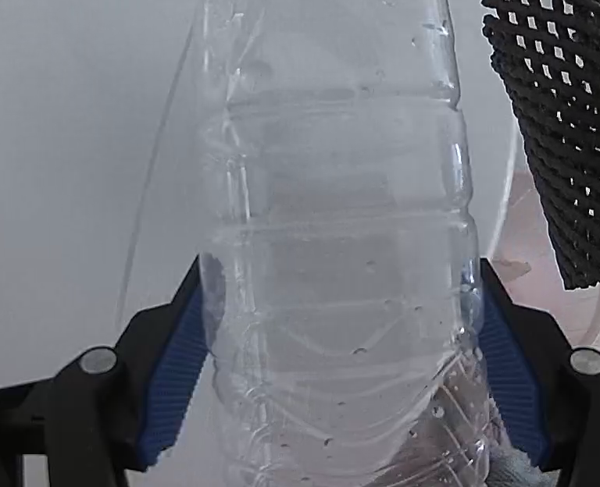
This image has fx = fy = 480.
Pixel (x=30, y=55) to pixel (x=291, y=424), how far, in m? Number only.
0.318
Quick one: depth of pixel (x=435, y=323), in m? Number only.
0.096
the depth at pixel (x=296, y=250), in m? Number only.
0.097
